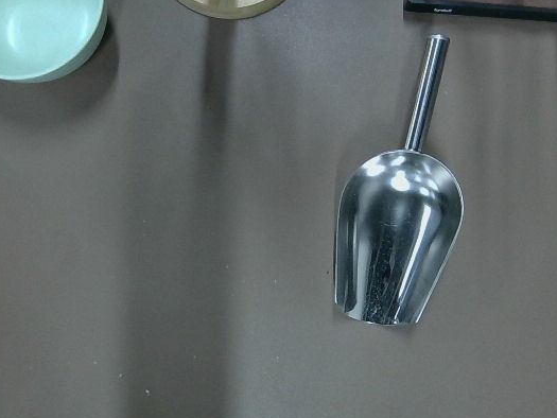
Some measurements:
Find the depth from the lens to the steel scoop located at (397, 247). roughly 40.0cm
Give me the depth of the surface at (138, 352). roughly 42.3cm
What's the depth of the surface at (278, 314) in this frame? roughly 42.4cm
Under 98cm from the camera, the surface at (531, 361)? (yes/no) yes
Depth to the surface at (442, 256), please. roughly 39.9cm
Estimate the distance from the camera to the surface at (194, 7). roughly 43.7cm
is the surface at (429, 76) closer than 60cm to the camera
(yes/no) yes
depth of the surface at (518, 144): roughly 43.1cm
